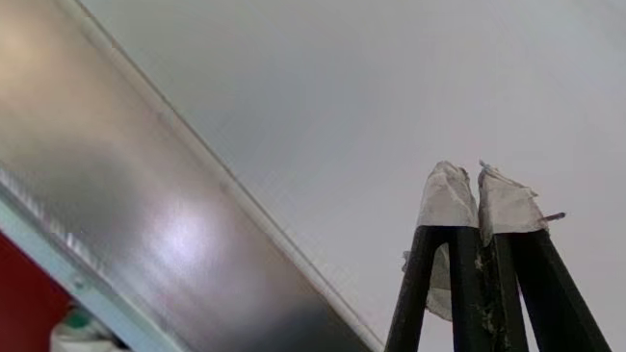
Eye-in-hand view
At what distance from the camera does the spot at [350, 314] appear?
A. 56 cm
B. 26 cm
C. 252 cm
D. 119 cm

A.

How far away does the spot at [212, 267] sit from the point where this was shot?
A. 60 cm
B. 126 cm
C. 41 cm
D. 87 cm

A.

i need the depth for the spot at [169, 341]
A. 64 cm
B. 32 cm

A.

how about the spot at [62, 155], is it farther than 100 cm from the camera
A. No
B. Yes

A.

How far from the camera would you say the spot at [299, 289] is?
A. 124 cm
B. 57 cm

B.

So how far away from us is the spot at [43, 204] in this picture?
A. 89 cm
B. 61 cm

B.

